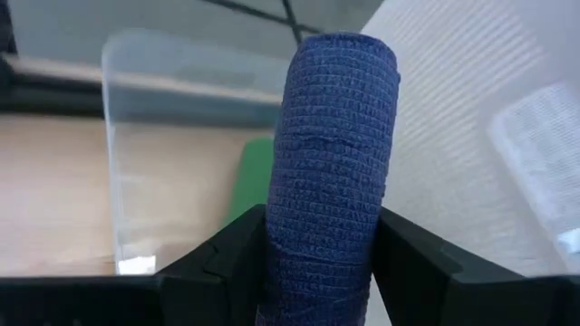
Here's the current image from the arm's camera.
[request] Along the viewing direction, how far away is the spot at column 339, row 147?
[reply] 3.5 in.
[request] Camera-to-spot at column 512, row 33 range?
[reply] Somewhere near 4.4 in.
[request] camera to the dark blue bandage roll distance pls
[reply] Estimated at 3.5 in.
